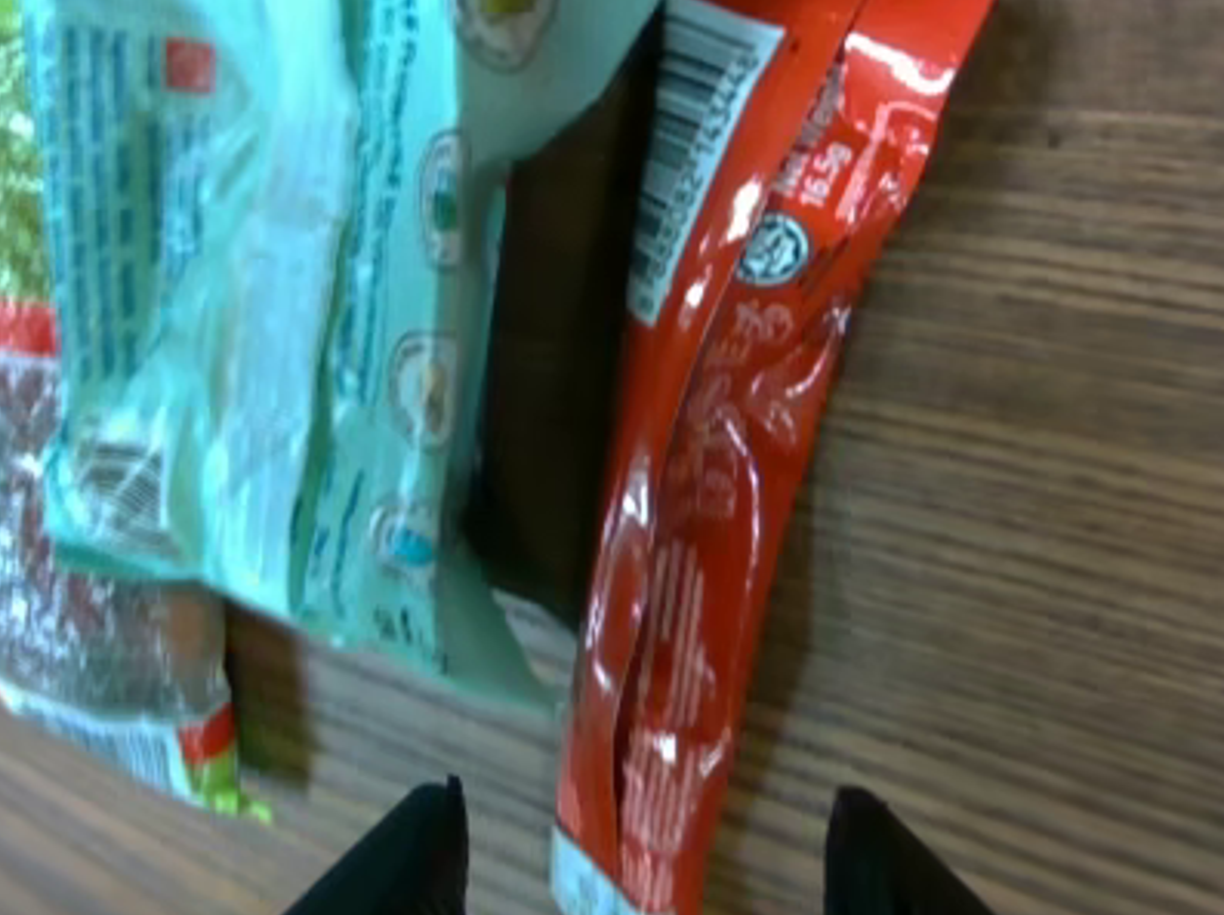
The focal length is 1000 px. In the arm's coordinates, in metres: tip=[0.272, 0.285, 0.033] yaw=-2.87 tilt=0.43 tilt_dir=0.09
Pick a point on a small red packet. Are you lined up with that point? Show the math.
Small red packet: pixel (821, 32)
Spot straight below the gripper: (760, 657)
Offset right in the image ≈ 0.004 m
Offset up in the image ≈ 0.071 m
Image right, in the arm's axes = (cos(yaw), sin(yaw)) = (cos(-2.87), sin(-2.87)) = (-0.963, -0.268)
Image up, in the arm's axes = (-sin(yaw), cos(yaw)) = (0.268, -0.963)
Move = offset right × image right + offset up × image up = 0.004 × (-0.963, -0.268) + 0.071 × (0.268, -0.963) = (0.015, -0.069) m
New position = tip + move = (0.272, 0.285) + (0.015, -0.069) = (0.287, 0.216) m
Distance to move = √(0.015² + (-0.069)²) = 0.071 m
Lined up (within 0.02 m)? 0.071 ≥ 0.02, so no
